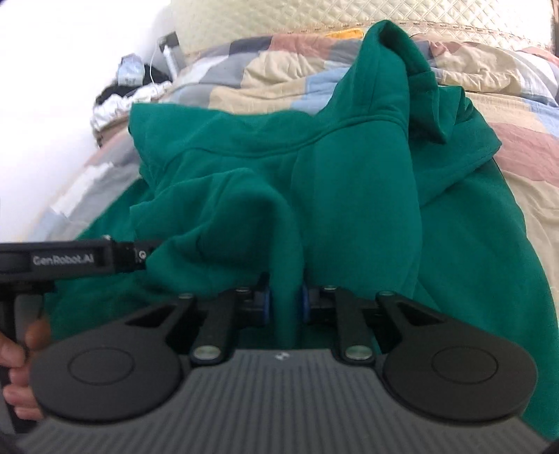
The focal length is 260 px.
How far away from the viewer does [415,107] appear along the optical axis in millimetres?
223

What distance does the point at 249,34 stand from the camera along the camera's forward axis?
912 millimetres

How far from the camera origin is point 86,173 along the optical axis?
1.901 ft

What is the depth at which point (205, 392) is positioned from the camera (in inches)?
1.68

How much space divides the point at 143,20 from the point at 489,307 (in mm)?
1750

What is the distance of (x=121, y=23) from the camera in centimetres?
100.6

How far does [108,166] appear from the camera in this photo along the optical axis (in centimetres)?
54.6

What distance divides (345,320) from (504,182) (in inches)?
10.88

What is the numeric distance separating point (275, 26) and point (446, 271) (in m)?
1.093

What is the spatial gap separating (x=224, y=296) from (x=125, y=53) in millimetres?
1726

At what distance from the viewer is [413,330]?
0.061 m

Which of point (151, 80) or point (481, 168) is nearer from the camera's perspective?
point (481, 168)

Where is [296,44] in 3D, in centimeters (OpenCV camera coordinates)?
(3.5, -52.5, 66.8)

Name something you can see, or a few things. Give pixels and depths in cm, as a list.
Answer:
- patchwork quilt [265, 73]: 68.0 cm
- cream quilted headboard [279, 21]: 84.8 cm

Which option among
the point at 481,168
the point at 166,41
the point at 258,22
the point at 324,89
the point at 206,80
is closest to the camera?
the point at 481,168

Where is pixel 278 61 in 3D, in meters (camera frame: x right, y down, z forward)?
(-0.017, -0.461, 0.676)

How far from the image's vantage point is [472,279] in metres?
0.166
